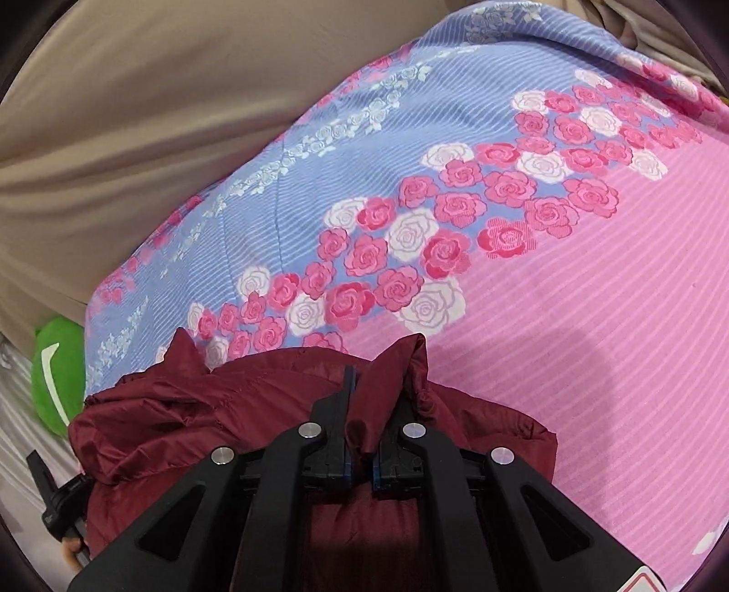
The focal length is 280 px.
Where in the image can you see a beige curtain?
(136, 114)

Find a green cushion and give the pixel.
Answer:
[59, 368]

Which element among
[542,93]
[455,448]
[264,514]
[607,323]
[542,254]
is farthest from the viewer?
[542,93]

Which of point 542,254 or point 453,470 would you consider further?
point 542,254

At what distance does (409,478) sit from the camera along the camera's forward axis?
64 millimetres

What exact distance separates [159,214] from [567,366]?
562 millimetres

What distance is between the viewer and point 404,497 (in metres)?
0.067

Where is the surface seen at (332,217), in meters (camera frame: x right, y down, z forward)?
(-0.029, -0.072, 0.223)

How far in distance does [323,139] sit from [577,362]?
12.65 inches

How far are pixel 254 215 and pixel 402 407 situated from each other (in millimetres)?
252

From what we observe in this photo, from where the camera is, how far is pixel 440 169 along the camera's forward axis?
0.628ft

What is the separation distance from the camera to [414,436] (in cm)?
7.5

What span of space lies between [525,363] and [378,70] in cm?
41.4

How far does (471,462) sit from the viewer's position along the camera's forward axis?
0.070m

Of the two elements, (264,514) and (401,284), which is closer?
(264,514)

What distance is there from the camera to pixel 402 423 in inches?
3.39

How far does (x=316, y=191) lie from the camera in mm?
245

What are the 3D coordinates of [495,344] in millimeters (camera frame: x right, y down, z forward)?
(61, 19, 124)

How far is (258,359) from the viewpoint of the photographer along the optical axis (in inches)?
6.78
